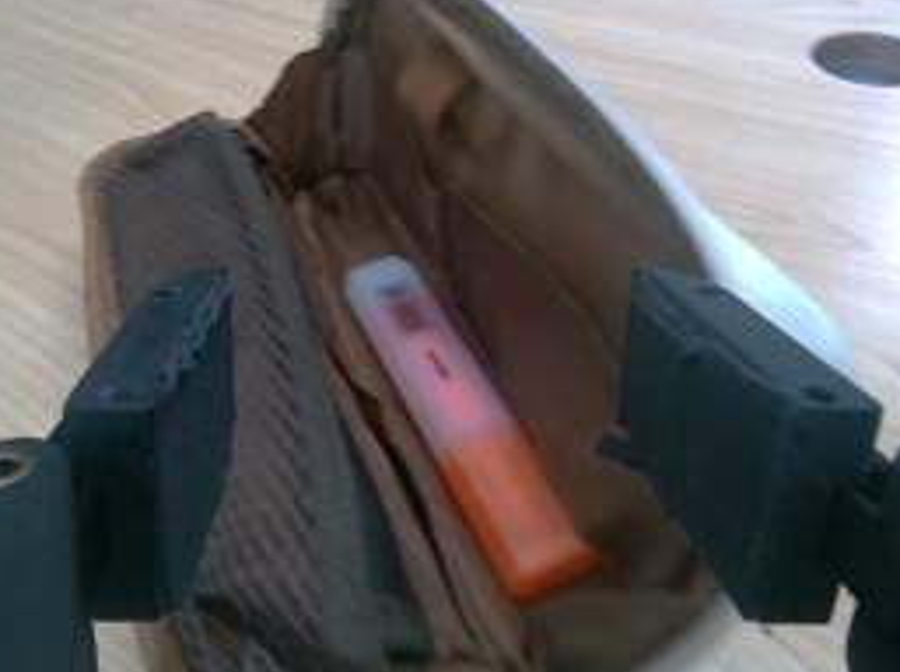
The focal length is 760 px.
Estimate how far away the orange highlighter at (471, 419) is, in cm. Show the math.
Real size ~ 2.4 cm
Edge pixels: (427, 446), (502, 401)
Size in pixels = sqrt((502 - 427)**2 + (446 - 401)**2) = 87 px
Distance from the camera = focal length * real size / size in pixels = 760 * 2.4 / 87 = 21.0 cm
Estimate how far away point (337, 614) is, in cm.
13.5
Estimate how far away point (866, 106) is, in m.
0.318
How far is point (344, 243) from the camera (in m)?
0.276
